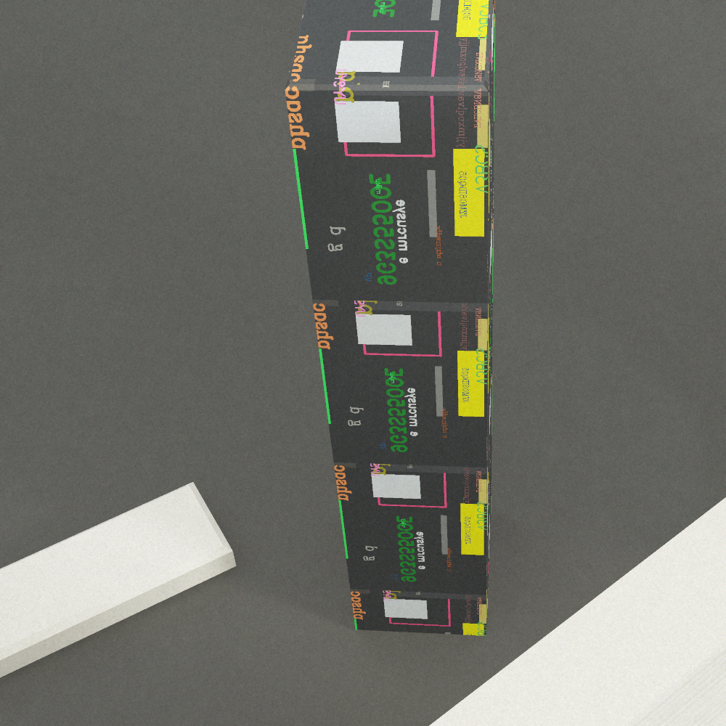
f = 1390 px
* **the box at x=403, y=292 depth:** 30 cm
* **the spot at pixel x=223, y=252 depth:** 52 cm
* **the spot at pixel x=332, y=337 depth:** 31 cm
